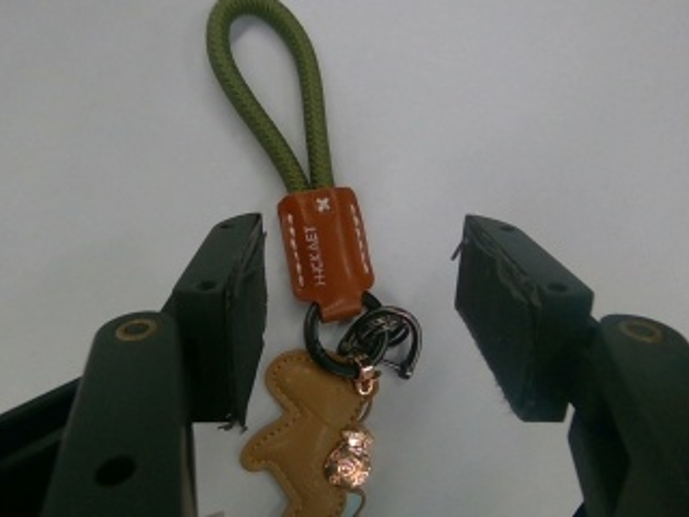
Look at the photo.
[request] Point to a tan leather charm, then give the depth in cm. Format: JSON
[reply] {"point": [302, 416], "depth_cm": 14.4}
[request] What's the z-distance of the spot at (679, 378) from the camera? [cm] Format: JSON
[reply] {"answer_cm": 6.4}
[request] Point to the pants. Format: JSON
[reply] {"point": null}
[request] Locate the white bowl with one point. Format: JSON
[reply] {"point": null}
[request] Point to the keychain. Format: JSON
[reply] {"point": [324, 246]}
